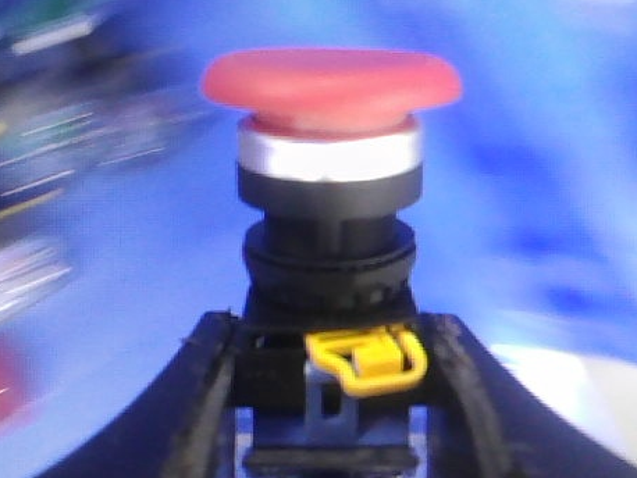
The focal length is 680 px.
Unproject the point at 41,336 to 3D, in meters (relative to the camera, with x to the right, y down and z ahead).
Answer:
(-0.119, 0.042, 0.298)

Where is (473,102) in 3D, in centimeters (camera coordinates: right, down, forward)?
(4.8, -4.2, 20.8)

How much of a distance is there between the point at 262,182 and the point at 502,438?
4.9 cm

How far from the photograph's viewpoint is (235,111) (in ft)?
0.983

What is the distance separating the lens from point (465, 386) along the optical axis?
0.305ft

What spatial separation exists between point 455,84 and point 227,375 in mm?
56

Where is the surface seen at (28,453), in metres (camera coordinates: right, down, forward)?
(-0.121, 0.089, 0.293)

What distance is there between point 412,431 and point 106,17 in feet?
0.802

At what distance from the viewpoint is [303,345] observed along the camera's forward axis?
106 mm

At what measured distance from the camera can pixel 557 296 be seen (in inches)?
9.63

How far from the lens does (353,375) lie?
0.333 ft

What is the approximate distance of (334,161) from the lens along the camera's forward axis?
0.320ft

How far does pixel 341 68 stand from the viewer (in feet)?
0.320

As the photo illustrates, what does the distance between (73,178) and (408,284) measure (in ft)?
0.730

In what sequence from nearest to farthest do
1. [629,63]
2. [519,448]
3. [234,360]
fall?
[519,448] → [234,360] → [629,63]

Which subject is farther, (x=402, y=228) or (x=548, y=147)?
(x=548, y=147)

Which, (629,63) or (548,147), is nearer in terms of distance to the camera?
(548,147)

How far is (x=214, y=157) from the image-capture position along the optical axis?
323mm

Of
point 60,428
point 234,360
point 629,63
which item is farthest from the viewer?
point 629,63

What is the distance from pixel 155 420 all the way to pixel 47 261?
23.6 centimetres

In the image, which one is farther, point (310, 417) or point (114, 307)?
point (114, 307)

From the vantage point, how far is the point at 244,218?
1.074 ft

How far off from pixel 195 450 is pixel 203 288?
241 millimetres
